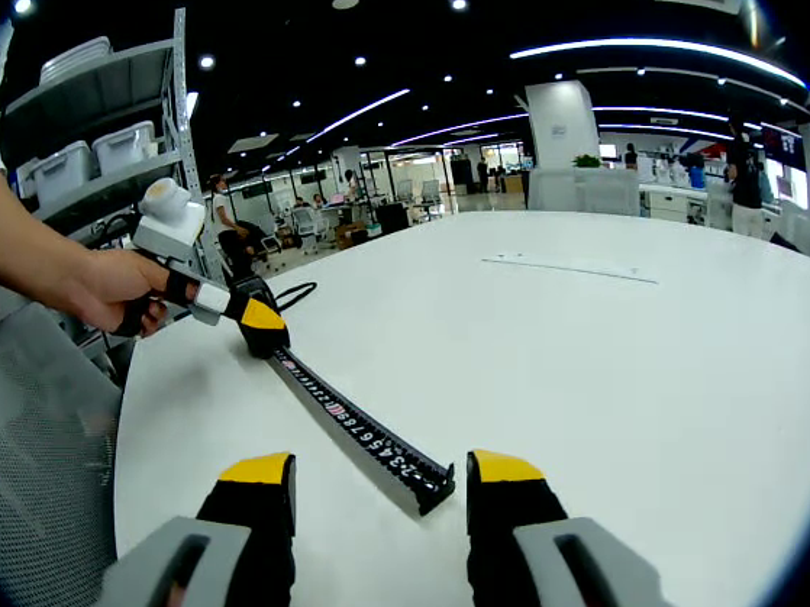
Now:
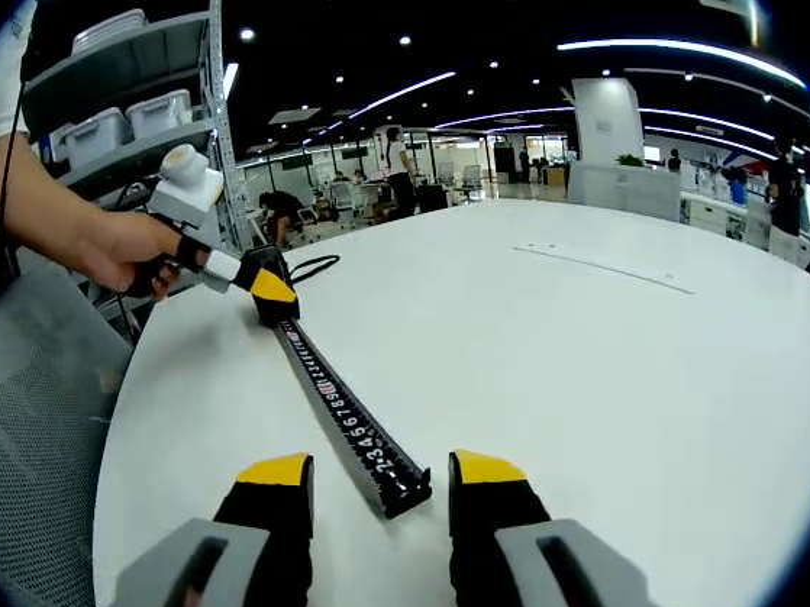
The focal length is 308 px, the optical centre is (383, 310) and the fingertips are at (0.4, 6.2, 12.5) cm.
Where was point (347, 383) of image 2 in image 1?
[354, 402]
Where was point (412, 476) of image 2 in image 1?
[437, 474]
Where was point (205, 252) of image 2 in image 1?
[194, 286]
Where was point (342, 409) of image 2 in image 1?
[356, 426]
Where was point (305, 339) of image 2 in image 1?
[301, 366]
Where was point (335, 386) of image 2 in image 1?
[343, 406]
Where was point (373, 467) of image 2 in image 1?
[398, 472]
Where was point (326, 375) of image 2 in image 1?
[332, 398]
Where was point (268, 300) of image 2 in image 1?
[262, 329]
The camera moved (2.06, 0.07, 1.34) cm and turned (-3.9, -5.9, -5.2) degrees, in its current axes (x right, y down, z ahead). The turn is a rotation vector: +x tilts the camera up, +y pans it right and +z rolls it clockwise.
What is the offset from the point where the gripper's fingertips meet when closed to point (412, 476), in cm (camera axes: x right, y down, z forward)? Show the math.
Match in image 1: (437, 474)
Lens distortion: significant, but it mostly cancels in the depth
Without the rotation = (437, 474) rotated by (3.9, 5.9, 5.2) degrees = (454, 457)
Parallax in x = 454 - 412 = 42 px
Pixels from centre = 454 - 383 = 71 px
Depth = (focal length * move right - pixels from centre * move ahead) / parallax = (308 * 2.06 - 71 * 1.34) / 42 = (634.48 - 95.14) / 42 = 539.34 / 42 = 12.8 cm
Right of the camera: about 1.4 cm
Down from the camera: about 7.8 cm
From the fingertips = (right, down, depth) - fingertips = (1.4, 7.8, 12.8) - (0.4, 6.2, 12.5) = (1.0, 1.6, 0.3) cm
Between the fingers? maybe
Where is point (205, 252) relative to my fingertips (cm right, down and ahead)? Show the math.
Match in image 1: (194, 286)
Lens distortion: significant, but it mostly cancels in the depth
Without the rotation = (194, 286) rotated by (3.9, 5.9, 5.2) degrees = (237, 252)
Parallax in x = 237 - 205 = 32 px
Pixels from centre = 237 - 383 = -146 px
Depth = (focal length * move right - pixels from centre * move ahead) / parallax = (308 * 2.06 - (-146) * 1.34) / 32 = (634.48 - (-195.64)) / 32 = 830.12 / 32 = 25.9 cm
Right of the camera: about -17.3 cm
Down from the camera: about -5.6 cm
From the fingertips = (right, down, depth) - fingertips = (-17.3, -5.6, 25.9) - (0.4, 6.2, 12.5) = (-17.7, -11.8, 13.4) cm
Between the fingers? no
